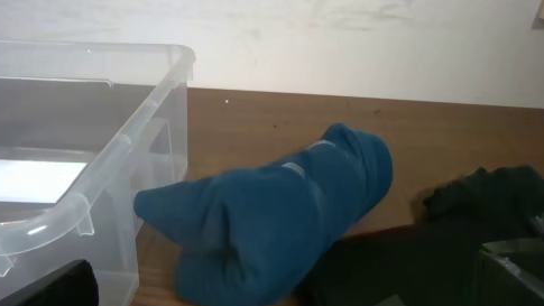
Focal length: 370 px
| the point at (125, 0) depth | 22.4 in. |
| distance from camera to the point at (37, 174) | 15.9 in. |
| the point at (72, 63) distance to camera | 15.3 in. |
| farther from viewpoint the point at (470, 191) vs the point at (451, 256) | The point at (470, 191). |
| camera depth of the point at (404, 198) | 15.5 in. |
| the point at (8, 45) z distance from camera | 15.1 in. |
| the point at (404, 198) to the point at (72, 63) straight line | 15.3 in. |
